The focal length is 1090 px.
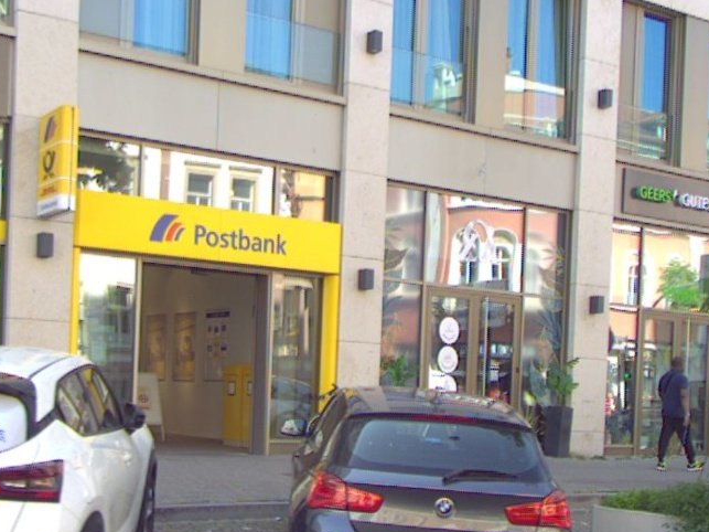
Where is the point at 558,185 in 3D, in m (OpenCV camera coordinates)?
(3.28, -1.23, 18.80)

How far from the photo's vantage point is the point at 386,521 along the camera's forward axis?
6.15 meters

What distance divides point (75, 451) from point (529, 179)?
14028 millimetres

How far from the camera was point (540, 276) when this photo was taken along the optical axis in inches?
738

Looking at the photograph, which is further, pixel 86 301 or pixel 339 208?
pixel 86 301

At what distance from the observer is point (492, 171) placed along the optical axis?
59.0 feet

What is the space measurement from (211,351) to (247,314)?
148 inches

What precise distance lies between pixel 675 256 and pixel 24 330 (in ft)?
164

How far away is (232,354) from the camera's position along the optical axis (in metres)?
18.3

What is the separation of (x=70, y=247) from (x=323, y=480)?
25.8 ft

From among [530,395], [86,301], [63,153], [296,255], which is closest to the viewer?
[63,153]

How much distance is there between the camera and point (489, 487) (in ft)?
20.6

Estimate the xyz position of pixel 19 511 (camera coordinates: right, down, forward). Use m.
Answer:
(-1.49, 1.04, 4.61)

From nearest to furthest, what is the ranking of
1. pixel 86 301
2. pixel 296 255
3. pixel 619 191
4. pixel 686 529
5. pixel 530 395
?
pixel 686 529, pixel 296 255, pixel 530 395, pixel 619 191, pixel 86 301

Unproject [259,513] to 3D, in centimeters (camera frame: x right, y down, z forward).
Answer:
(-91, 226, 1019)

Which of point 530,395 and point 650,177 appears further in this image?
point 650,177

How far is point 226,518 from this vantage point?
32.0 ft

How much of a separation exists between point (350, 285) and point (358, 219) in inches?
37.1

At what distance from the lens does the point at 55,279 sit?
43.2ft

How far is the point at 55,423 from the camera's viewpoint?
212 inches

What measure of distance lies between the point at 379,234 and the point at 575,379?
450 cm

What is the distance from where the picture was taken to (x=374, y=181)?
53.5ft
